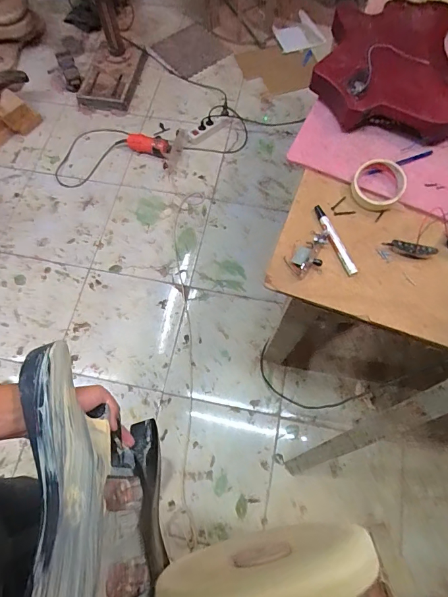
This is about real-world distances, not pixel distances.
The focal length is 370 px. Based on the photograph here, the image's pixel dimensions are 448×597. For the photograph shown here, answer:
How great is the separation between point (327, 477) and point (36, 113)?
6.145 feet

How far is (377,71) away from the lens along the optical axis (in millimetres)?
714

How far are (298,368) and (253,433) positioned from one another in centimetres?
26.5

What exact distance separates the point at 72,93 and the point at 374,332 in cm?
168.9

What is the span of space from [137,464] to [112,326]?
0.907 meters

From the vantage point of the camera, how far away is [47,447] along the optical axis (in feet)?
1.249

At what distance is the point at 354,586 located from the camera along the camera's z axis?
0.368m

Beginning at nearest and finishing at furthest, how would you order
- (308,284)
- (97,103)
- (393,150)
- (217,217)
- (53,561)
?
(53,561) → (308,284) → (393,150) → (217,217) → (97,103)

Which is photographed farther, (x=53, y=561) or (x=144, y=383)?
(x=144, y=383)

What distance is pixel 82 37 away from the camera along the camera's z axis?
1937 millimetres

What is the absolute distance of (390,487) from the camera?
110.9 cm

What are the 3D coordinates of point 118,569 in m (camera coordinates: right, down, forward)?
(-0.120, 0.309, 0.421)

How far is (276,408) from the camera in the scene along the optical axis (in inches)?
48.11

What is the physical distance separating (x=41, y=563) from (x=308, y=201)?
24.68 inches

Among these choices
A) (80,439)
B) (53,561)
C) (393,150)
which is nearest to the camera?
(53,561)

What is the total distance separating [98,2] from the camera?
5.220 feet

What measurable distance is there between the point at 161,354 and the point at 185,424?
250 millimetres

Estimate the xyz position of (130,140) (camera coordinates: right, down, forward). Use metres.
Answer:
(-0.401, -0.678, 1.587)

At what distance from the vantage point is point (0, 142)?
5.251 feet

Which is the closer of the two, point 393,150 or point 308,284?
point 308,284

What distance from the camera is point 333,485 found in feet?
3.688

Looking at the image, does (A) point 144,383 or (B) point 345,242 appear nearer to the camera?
(B) point 345,242

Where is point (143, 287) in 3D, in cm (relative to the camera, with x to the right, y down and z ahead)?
(-30.4, -4.1, 140.2)
